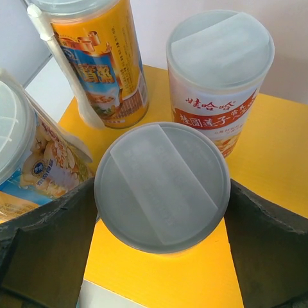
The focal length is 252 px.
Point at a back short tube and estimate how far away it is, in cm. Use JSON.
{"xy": [220, 84], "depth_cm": 14.5}
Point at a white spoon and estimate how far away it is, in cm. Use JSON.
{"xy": [63, 67], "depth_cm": 18.5}
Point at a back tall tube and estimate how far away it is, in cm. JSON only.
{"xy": [100, 64], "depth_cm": 18.6}
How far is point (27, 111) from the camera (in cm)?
12.0
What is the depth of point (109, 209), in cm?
11.8
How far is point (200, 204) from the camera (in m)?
0.11
